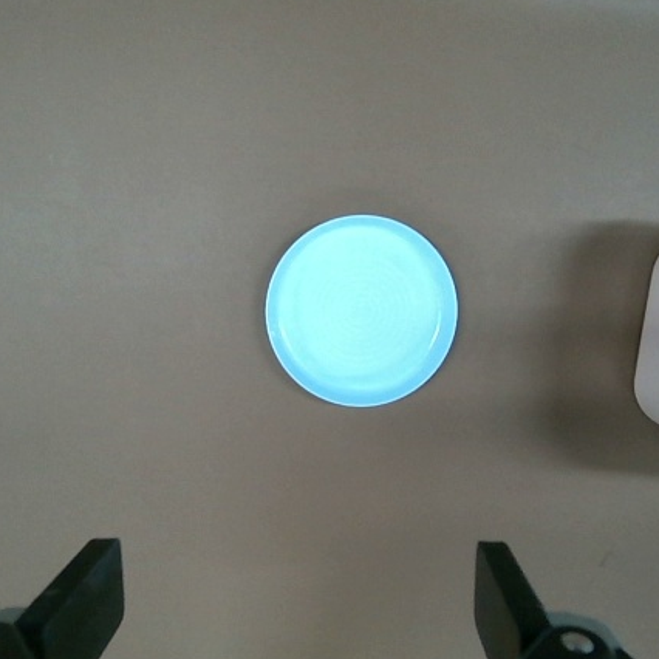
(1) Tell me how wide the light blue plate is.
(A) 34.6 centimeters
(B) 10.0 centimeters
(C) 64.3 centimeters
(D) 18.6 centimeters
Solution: (D) 18.6 centimeters
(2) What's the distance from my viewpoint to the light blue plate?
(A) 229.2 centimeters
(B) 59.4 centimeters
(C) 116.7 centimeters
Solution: (B) 59.4 centimeters
